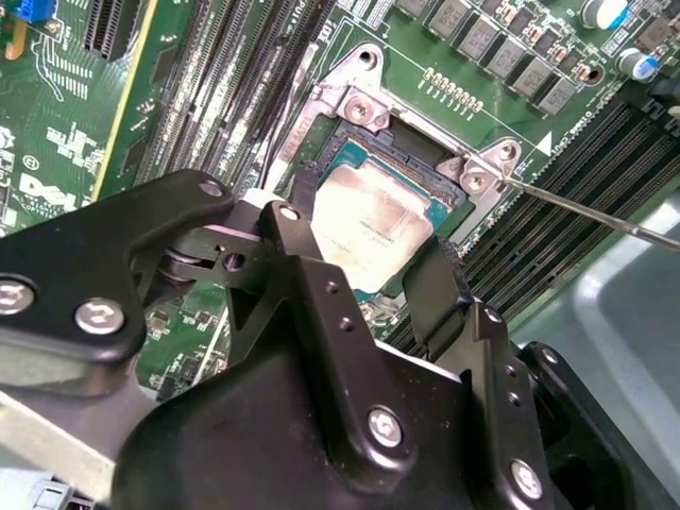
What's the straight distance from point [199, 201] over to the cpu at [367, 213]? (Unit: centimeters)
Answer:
6.2 cm
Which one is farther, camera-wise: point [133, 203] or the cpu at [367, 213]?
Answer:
the cpu at [367, 213]
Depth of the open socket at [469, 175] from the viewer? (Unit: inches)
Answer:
5.5 in
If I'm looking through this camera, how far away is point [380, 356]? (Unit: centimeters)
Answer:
7.4 cm
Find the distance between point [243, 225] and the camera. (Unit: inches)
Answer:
4.1 in
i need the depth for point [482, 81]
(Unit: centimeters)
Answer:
12.8 cm
